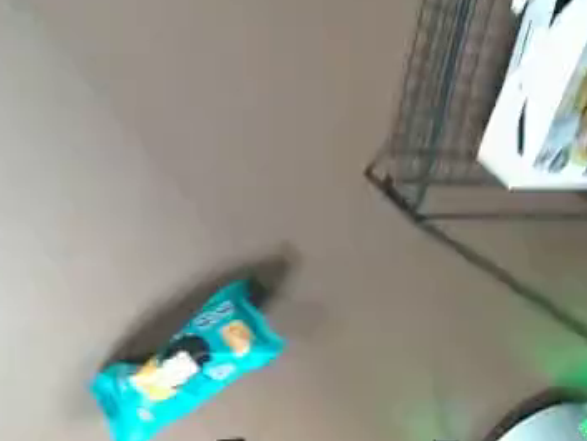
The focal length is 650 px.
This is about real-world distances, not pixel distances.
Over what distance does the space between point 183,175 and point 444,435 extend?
34.8cm

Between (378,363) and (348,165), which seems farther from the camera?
(378,363)

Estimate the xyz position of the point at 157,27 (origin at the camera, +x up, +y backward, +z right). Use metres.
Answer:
(0.096, -0.333, -0.066)

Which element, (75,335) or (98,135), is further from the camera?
(75,335)

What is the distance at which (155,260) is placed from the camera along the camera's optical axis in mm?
395

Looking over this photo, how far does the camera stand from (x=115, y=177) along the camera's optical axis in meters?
0.363

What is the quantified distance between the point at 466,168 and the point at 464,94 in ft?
0.174

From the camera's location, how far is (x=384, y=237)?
436 millimetres

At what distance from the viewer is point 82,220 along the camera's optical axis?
37.0 centimetres

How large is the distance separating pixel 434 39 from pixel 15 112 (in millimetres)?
229

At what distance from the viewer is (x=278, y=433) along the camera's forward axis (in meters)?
0.495

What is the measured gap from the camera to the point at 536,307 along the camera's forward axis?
1.700 ft

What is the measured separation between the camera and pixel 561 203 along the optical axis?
1.538ft

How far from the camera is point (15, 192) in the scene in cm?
35.2

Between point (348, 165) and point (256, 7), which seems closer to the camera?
point (256, 7)

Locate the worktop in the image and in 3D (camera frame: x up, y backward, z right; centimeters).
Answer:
(42,223), at (-0.2, -36.4, -13.3)

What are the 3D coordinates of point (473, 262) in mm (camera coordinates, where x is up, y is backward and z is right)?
(-31, -472, 135)

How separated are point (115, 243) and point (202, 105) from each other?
0.094 meters
